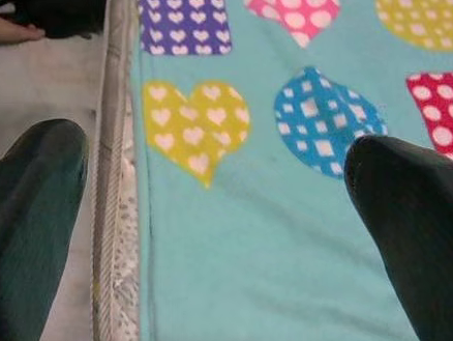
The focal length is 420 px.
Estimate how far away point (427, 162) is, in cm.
7.7
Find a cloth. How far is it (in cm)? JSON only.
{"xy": [328, 22], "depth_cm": 54.0}
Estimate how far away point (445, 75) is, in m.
0.496
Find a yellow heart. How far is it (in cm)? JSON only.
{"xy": [197, 130], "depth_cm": 44.0}
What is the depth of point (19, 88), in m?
0.975
